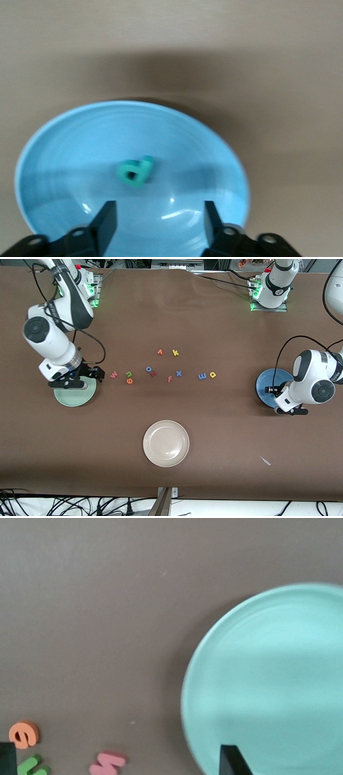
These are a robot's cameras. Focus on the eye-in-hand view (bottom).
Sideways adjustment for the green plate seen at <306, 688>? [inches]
Right: 6.1 in.
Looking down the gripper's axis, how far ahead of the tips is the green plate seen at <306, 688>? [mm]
136 mm.
